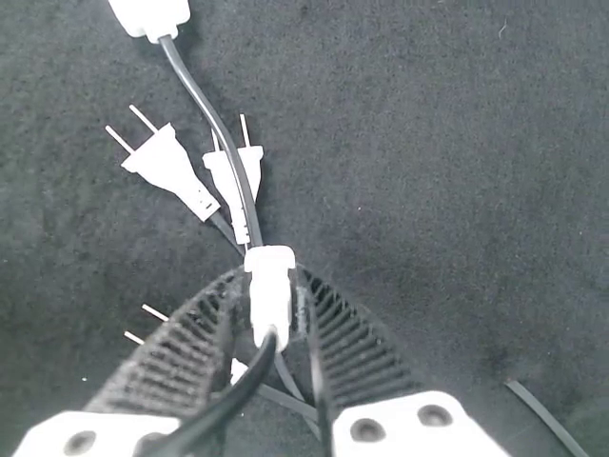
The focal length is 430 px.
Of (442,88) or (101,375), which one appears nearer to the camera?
(101,375)

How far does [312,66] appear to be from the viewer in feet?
0.619

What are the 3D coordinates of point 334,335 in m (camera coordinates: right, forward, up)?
(0.008, 0.102, -0.027)

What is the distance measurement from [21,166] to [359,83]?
14.4 centimetres

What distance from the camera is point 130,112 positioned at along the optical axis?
178mm

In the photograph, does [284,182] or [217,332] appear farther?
[284,182]

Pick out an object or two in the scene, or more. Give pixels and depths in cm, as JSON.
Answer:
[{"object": "white moulded two-prong plug", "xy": [162, 158], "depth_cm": 16.9}]

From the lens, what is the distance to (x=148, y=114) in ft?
0.587

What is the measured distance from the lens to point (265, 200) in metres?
0.185

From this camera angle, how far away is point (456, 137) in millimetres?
196

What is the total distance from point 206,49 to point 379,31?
76 millimetres

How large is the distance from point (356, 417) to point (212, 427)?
1.00 inches

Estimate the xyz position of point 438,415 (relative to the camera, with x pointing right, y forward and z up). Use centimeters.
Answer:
(2.5, 7.8, -3.5)

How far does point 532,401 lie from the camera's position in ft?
0.634

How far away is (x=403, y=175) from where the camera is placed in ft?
0.631

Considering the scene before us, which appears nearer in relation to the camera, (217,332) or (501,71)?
(217,332)

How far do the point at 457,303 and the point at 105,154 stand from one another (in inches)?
6.42

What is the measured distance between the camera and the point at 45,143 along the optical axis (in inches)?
6.85
